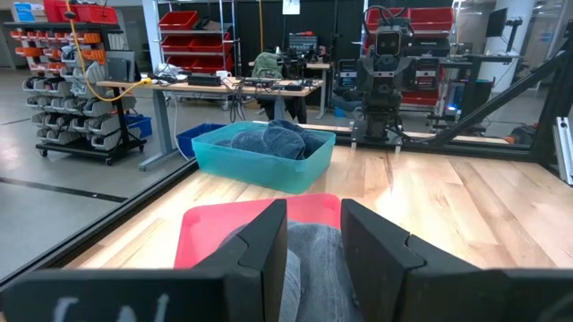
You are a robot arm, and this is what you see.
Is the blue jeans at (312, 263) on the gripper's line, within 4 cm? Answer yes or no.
No.
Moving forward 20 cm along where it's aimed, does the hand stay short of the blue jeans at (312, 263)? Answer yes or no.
No.
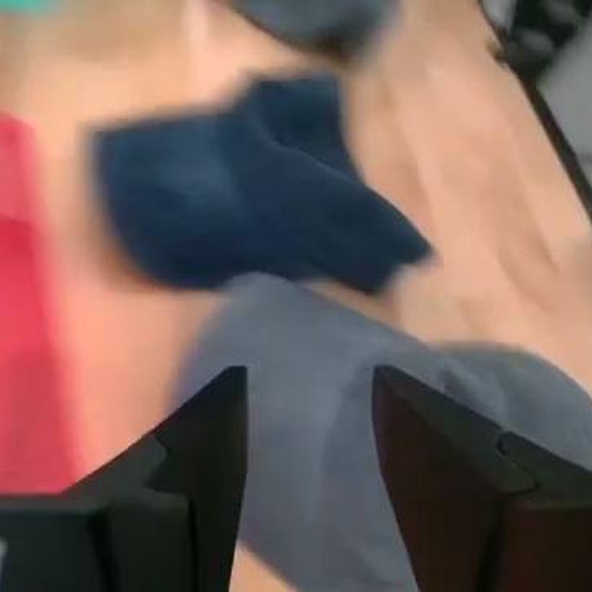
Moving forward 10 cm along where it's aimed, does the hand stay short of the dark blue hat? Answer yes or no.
Yes.
